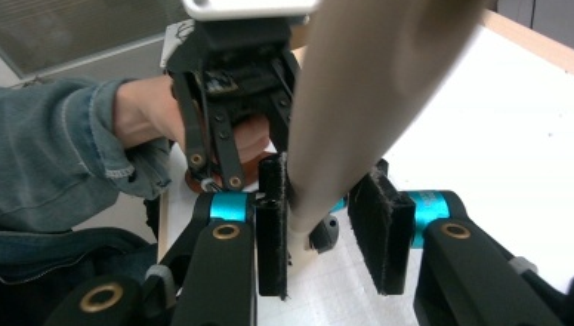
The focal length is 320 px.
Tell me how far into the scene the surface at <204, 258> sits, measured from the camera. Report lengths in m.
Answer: About 0.060 m.
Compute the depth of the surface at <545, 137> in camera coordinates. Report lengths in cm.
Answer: Close to 33.0 cm.
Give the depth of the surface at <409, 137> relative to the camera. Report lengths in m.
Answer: Close to 0.370 m.
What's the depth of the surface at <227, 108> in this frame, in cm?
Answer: 17.9 cm, roughly.
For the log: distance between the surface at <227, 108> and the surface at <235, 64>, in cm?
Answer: Somewhere around 2.5 cm.
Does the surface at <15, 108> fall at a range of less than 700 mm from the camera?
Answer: yep
